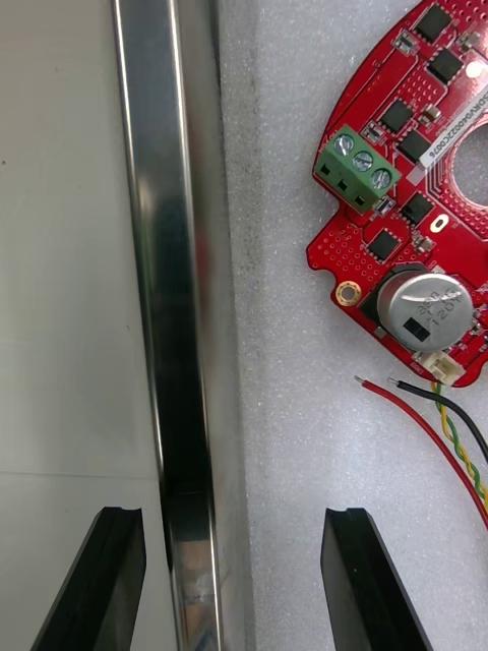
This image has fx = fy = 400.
What's the range from the camera to the point at (84, 254), in cm? Format: JSON
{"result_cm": 10.7}

What's the range from the camera to the red circuit board seen at (418, 192), in cm? Format: JSON
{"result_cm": 8.9}

What's the range from the camera to the point at (167, 586), in cm? Format: JSON
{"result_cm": 13.5}

What's the range from the camera to the point at (82, 349), in cm? Format: JSON
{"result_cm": 11.4}

What's the range from the camera to the point at (146, 574), in cm? Format: JSON
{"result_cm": 13.3}

What's the range from the camera to the point at (281, 480), in cm? Format: JSON
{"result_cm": 11.7}

The point at (324, 387) and the point at (146, 103): which of them is farther from the lens? Format: JSON
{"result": "point at (324, 387)"}

